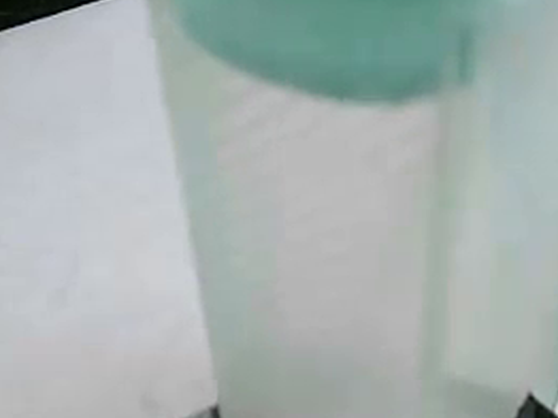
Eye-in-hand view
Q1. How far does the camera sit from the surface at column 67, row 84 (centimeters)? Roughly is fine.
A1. 41 centimeters

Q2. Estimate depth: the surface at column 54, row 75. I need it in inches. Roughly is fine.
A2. 17 inches

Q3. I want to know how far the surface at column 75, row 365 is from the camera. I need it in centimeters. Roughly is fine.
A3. 30 centimeters

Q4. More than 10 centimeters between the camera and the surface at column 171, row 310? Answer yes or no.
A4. yes

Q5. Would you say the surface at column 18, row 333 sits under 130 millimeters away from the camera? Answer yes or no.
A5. no

